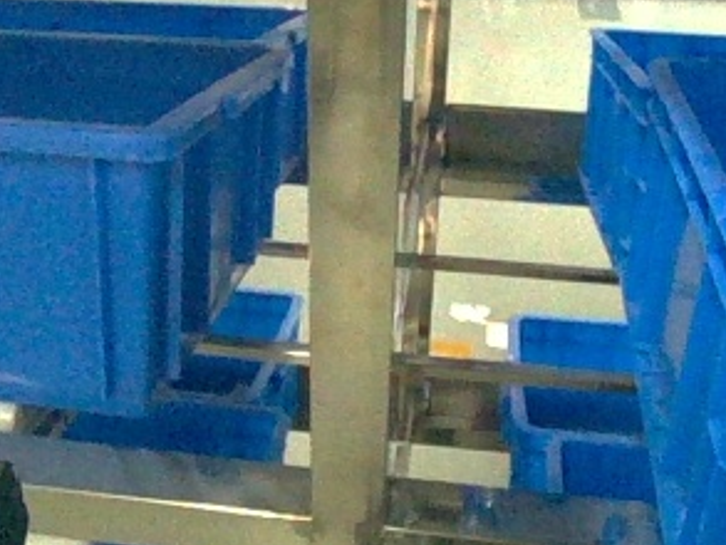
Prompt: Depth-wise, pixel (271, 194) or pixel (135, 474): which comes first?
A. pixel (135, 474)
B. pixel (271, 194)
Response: A

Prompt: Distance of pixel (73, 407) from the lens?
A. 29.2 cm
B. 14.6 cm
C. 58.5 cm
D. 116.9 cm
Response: C

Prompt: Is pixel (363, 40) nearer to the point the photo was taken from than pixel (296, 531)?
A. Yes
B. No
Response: A

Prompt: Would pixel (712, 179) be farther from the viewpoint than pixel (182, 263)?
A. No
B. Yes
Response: A

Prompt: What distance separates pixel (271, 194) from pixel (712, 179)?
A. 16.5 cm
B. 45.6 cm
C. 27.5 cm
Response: B

